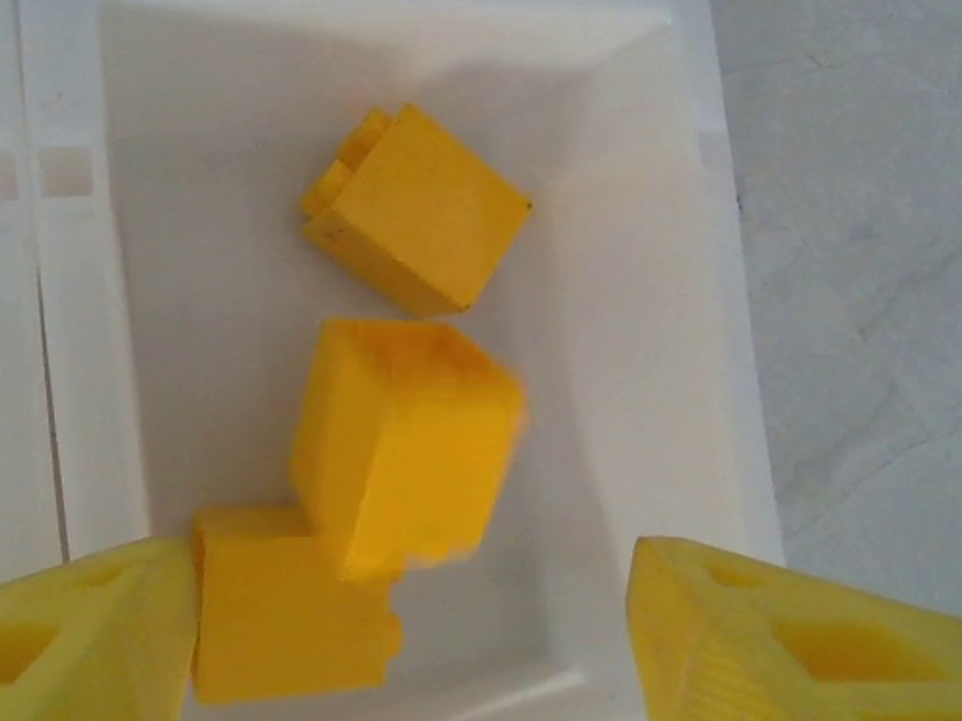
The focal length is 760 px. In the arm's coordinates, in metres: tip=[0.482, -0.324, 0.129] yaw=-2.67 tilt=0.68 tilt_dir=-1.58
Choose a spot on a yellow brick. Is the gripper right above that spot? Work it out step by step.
Yellow brick: at (410, 210)
Going straight down, the gripper lands at: (279, 499)
Error right in the picture ~ 0.024 m
Error up in the picture ~ 0.063 m
Picture right, in the arm's axes = (cos(yaw), sin(yaw)) = (cos(-2.67), sin(-2.67)) = (-0.891, -0.454)
Picture up, in the arm's axes = (-sin(yaw), cos(yaw)) = (0.454, -0.891)
Move = error right * picture right + error up * picture up = 0.024 * (-0.891, -0.454) + 0.063 * (0.454, -0.891) = (0.007, -0.067) m
New position = tip + move = (0.482, -0.324) + (0.007, -0.067) = (0.489, -0.391) m
Length of the move = sqrt(0.007**2 + (-0.067)**2) = 0.067 m
Lined up (within 0.02 m)? 0.067 >= 0.02, so no
